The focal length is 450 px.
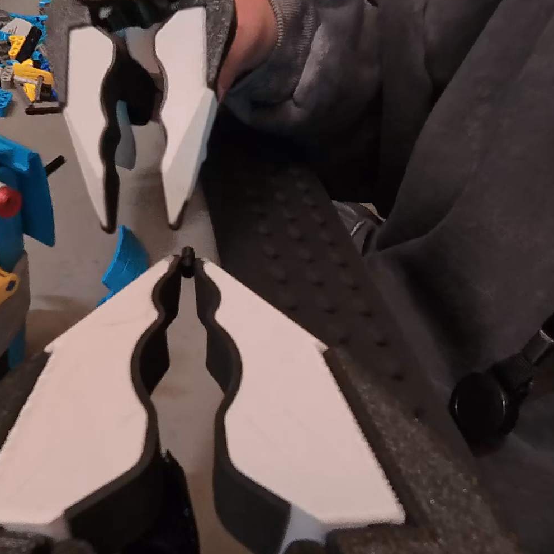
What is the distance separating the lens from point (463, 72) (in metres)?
0.297

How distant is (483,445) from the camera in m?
0.244

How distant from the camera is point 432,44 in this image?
13.77 inches

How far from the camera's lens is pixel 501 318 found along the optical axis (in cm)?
25.1

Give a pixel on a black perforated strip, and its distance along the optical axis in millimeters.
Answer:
[313, 250], 302 millimeters

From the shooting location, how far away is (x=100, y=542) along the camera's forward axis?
0.063 metres

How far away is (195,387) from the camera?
0.214 meters

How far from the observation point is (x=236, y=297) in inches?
4.43

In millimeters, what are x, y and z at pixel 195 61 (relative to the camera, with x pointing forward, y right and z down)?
(212, -41, -99)

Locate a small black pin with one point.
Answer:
(187, 255)

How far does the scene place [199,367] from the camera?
22.4 cm

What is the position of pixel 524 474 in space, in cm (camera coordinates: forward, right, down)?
(23.1, 11.1, 9.4)
